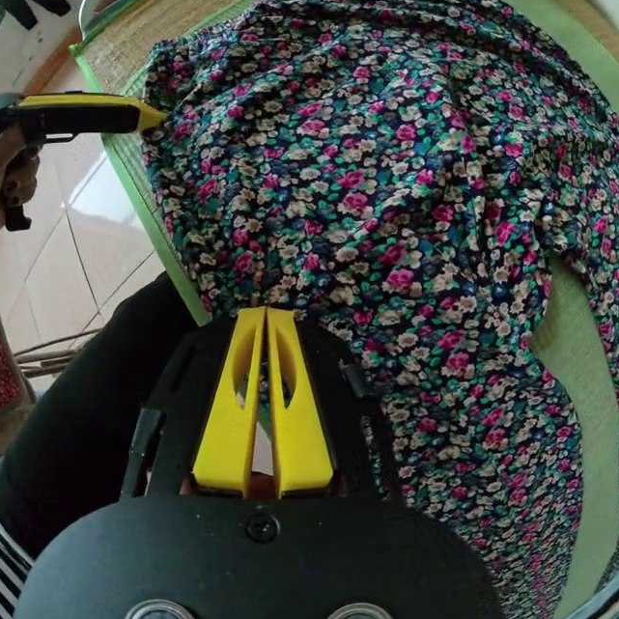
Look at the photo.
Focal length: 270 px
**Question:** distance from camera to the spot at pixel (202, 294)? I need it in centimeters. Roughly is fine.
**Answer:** 18 centimeters

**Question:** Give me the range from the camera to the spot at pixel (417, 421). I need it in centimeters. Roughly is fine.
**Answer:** 17 centimeters

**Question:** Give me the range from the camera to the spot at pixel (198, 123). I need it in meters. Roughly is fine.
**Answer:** 0.17 meters

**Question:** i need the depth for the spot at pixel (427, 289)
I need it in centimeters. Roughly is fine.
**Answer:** 16 centimeters

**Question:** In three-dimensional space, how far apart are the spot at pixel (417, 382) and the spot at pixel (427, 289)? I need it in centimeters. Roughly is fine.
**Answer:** 6 centimeters

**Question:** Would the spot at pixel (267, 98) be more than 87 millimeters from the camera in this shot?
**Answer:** Yes

